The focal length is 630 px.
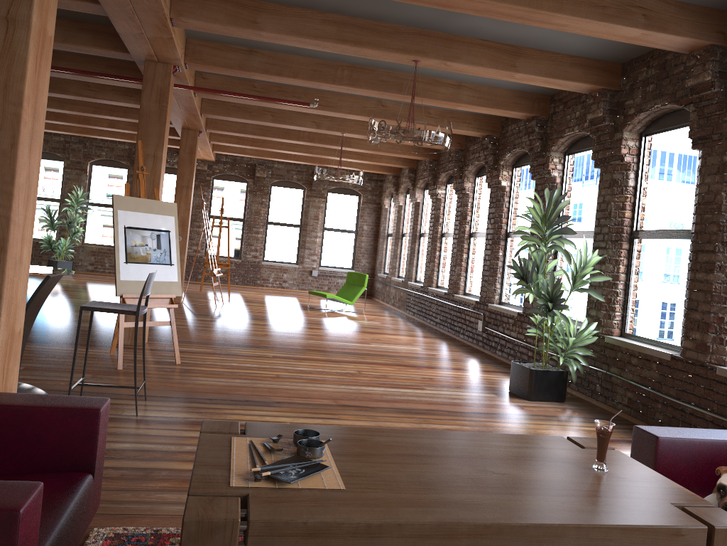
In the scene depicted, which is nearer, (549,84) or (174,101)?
(549,84)

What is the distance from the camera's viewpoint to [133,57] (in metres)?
6.75

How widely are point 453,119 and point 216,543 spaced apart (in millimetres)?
7964

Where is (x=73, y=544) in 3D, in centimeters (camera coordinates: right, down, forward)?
(-97, 101, 211)

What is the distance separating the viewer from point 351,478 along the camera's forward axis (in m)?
2.05

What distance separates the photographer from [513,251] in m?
8.80

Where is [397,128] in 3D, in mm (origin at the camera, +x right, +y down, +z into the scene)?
(308, -1031, 5621)

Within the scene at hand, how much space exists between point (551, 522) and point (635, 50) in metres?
5.19

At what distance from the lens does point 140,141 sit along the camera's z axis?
20.4 ft

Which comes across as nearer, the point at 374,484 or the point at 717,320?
the point at 374,484

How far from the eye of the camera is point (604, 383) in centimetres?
610

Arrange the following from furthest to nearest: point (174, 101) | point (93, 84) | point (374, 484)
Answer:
point (93, 84) → point (174, 101) → point (374, 484)

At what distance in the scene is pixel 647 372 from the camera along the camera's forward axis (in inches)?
216

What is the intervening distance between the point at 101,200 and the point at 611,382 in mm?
13299

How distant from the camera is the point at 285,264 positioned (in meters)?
16.3

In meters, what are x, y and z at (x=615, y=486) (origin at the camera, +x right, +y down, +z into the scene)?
(0.89, 0.86, 2.23)

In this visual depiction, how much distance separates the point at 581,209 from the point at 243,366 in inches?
163

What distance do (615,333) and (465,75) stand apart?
10.7 ft

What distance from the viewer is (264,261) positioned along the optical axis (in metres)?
16.3

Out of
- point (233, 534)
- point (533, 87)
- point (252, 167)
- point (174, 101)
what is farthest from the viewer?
point (252, 167)

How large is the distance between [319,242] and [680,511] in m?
14.7

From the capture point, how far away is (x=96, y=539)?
255 centimetres

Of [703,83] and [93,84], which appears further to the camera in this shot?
[93,84]
